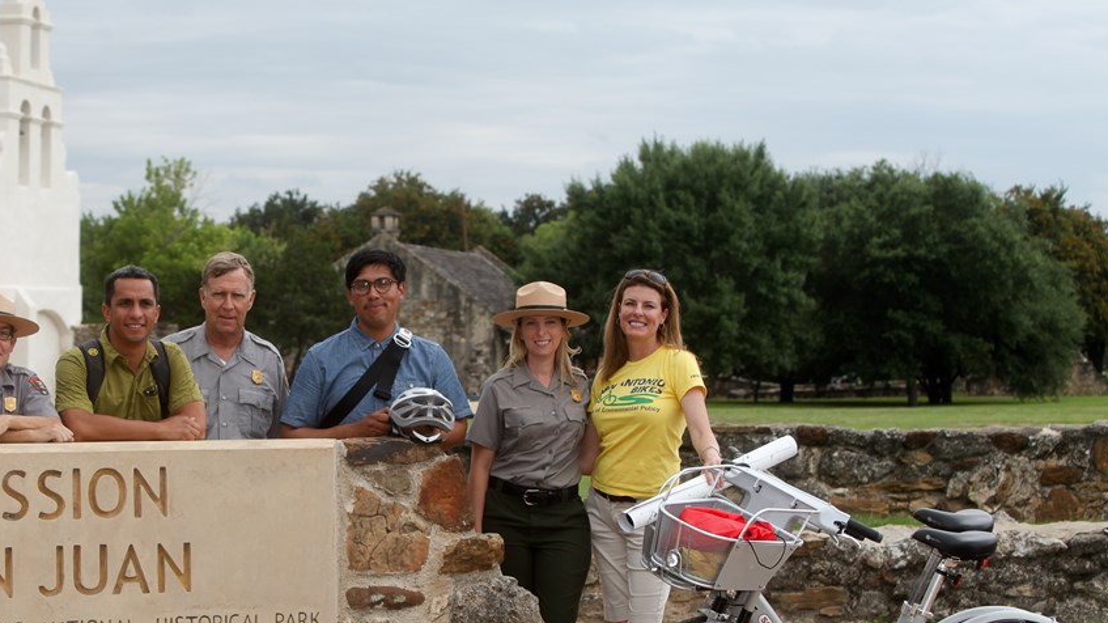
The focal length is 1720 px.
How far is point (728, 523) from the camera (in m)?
5.449
